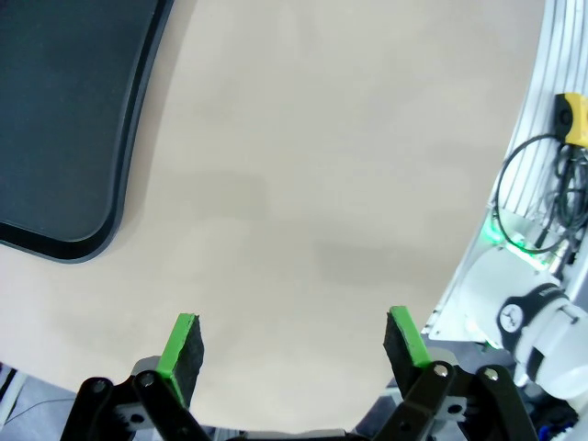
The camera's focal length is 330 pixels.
### distance camera point x=197, y=139
A: 11 cm B: 22 cm
B: 22 cm

### I'd like to know the distance between point x=498, y=272 and point x=355, y=243.
A: 29 cm B: 57 cm C: 213 cm D: 110 cm
A: 29 cm

### Estimate depth: point x=279, y=137.
A: 3 cm B: 11 cm C: 23 cm D: 6 cm
C: 23 cm

### Need depth of point x=210, y=229 from the camera.
A: 17 cm B: 36 cm C: 12 cm D: 25 cm
D: 25 cm

### Which is closer to the camera if you compare point x=498, y=272 and point x=52, y=209?
A: point x=498, y=272 B: point x=52, y=209
B: point x=52, y=209

### In the actual world, point x=279, y=137 is how far from point x=210, y=229?
A: 5 cm B: 15 cm C: 9 cm
C: 9 cm

